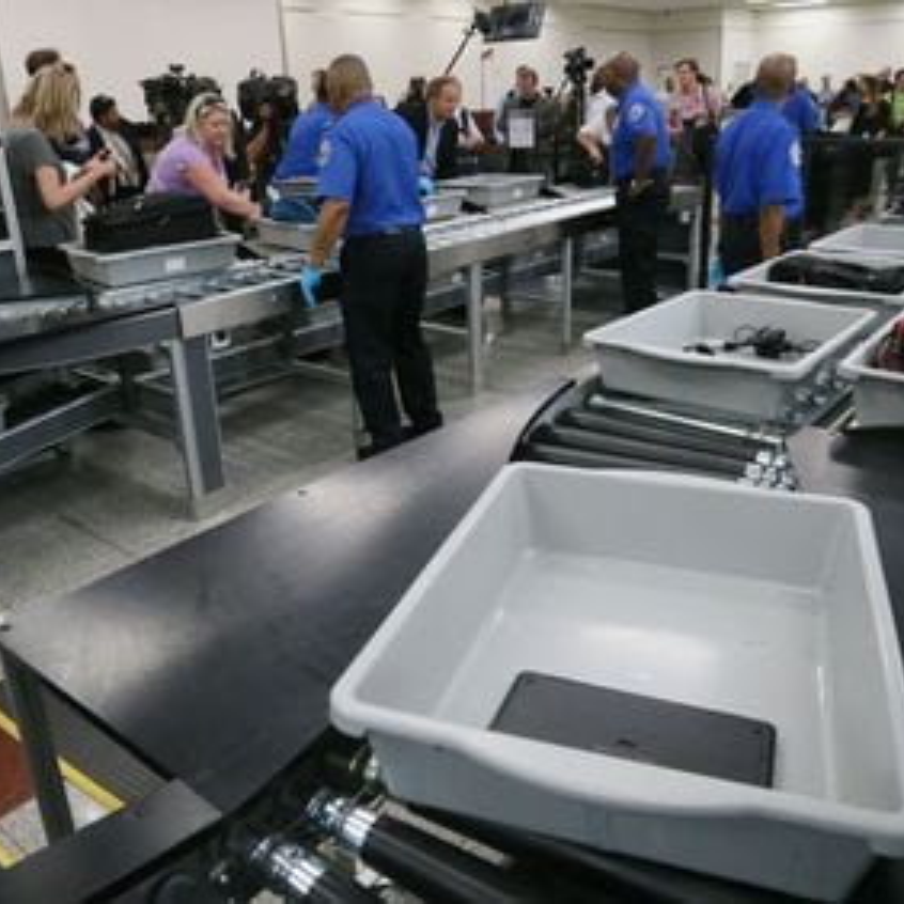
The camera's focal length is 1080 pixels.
What would a ruler say the gray plastic bin at pixel [722, 373] is, lengthwise?
55 cm
Which object, the gray plastic bin at pixel [722, 373] or the officer's dark trousers at pixel [389, 334], has more distance to the camera?
the officer's dark trousers
For the log: distance between the officer's dark trousers at pixel [389, 334] and the gray plastic bin at pixel [722, 373]?
218 cm
